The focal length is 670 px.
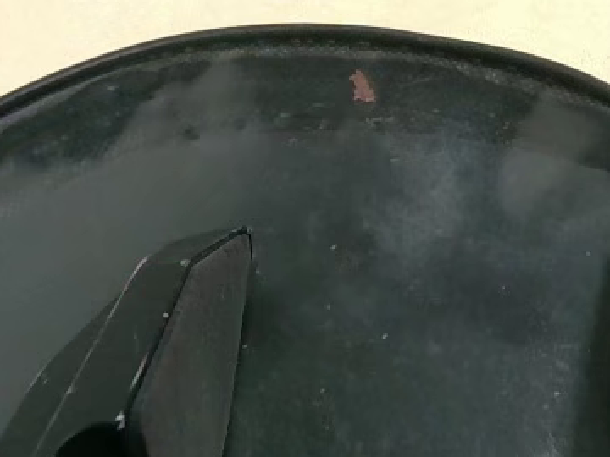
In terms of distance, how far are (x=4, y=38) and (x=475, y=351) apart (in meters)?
0.14

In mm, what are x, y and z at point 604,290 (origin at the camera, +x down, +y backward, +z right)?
(10, -99, 46)

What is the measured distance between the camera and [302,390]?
100mm

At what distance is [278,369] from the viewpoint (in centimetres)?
10.2

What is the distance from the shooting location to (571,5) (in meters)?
0.14

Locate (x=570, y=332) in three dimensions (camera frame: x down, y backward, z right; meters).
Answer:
(0.016, -0.097, 0.040)

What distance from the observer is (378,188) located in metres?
0.12

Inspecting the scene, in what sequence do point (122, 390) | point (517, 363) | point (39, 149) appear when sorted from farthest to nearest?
1. point (39, 149)
2. point (517, 363)
3. point (122, 390)

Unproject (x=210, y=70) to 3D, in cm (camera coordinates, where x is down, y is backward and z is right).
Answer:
(-3.2, -13.5, -1.8)

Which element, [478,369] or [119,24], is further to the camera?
[119,24]

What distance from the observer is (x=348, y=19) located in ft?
0.50

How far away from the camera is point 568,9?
5.60 inches

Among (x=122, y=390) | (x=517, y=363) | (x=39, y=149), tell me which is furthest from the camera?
(x=39, y=149)

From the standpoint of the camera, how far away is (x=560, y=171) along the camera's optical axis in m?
0.11

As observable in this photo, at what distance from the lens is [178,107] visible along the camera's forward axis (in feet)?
0.43

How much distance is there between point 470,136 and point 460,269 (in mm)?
27

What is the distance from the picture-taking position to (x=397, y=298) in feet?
0.34

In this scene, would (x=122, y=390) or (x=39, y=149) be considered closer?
(x=122, y=390)

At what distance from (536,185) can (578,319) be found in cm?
2.5

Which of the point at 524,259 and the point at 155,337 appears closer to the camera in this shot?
the point at 155,337

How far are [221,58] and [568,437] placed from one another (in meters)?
0.10

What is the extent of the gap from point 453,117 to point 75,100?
0.243 feet

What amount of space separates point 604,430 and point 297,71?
8.4 cm
